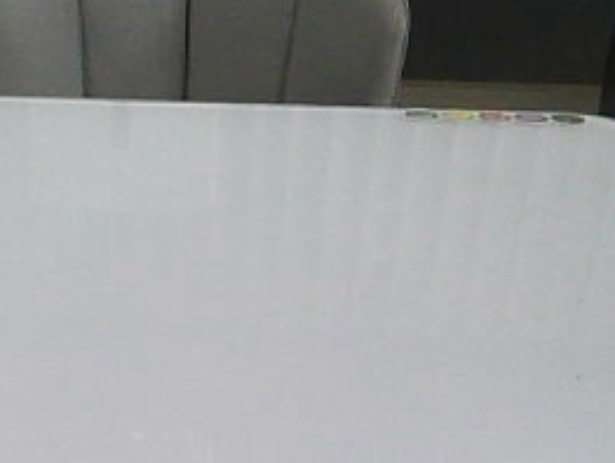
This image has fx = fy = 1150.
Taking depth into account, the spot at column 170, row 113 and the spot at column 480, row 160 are 0.232 m apart.
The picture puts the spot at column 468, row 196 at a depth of 0.770 m.
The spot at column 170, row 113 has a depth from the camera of 0.885 m.
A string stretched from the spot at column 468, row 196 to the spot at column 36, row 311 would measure 0.319 m.
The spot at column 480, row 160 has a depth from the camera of 0.836 m.
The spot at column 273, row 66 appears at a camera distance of 1.330 m.
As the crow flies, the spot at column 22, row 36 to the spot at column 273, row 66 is 0.285 m.
